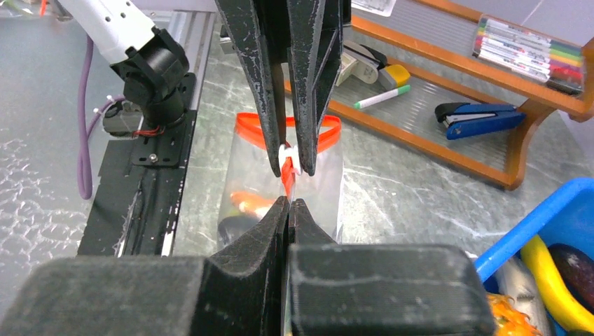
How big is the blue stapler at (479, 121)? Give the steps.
Actual size ≈ 14.7 cm
Edge pixels: (438, 121), (521, 121)
Size in pixels = 521 − 438 = 83 px
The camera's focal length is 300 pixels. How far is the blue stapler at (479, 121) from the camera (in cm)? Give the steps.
Depth = focal length × actual size / size in pixels = 300 × 14.7 / 83 = 53.1 cm
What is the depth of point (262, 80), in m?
0.14
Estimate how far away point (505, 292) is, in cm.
37.3
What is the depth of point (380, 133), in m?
0.54
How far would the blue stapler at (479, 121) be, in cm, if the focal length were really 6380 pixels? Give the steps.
Depth = focal length × actual size / size in pixels = 6380 × 14.7 / 83 = 1130.0 cm
